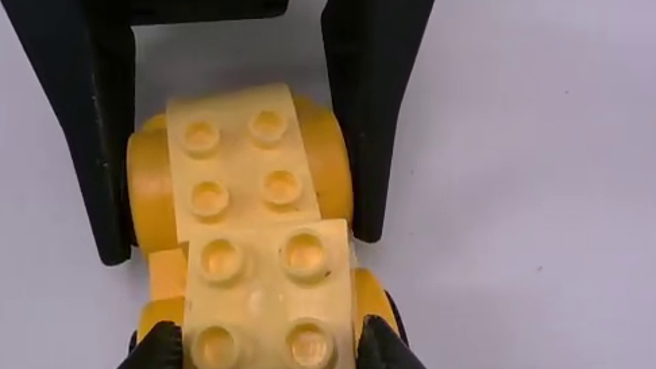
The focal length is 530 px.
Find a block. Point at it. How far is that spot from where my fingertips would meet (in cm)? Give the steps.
Where the fingertips would meet: pixel (268, 349), depth ≈ 9.5 cm
Block: pixel (240, 175), depth ≈ 12.0 cm
Ahead = object depth - fingertip depth = 12.0 - 9.5 = 2.5 cm
Right of the fingertips ≈ -0.6 cm
Down from the fingertips ≈ -3.0 cm
Total distance = √(ahead² + right² + down²) = √(2.5² + (-0.6)² + (-3.0)²) = 4.0 cm
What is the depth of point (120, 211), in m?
0.126
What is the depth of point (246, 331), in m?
0.097
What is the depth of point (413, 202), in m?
0.161
